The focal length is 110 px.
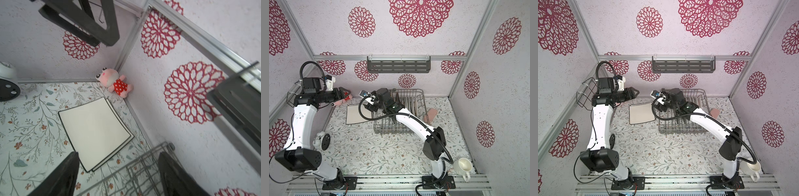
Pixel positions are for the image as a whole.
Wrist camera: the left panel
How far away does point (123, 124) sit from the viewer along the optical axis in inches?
20.03

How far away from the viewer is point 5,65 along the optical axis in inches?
10.74

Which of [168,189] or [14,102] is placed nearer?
[168,189]

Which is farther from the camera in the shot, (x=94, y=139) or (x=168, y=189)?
(x=94, y=139)

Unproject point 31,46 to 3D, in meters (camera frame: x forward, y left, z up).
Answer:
(0.384, 0.387, 0.189)

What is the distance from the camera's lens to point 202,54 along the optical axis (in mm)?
388

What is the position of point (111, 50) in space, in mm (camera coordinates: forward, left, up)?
(596, 108, 249)

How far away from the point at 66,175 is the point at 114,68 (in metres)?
0.678

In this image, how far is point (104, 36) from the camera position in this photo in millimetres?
105

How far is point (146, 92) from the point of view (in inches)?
22.61

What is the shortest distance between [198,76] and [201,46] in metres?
0.090

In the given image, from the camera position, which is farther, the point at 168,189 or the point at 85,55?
the point at 85,55

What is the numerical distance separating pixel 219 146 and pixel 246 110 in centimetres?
17.0

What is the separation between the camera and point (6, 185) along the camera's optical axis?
9.59 inches

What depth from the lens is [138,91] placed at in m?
0.610

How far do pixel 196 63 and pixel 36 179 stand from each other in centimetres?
59.0

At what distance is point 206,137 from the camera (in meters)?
0.410
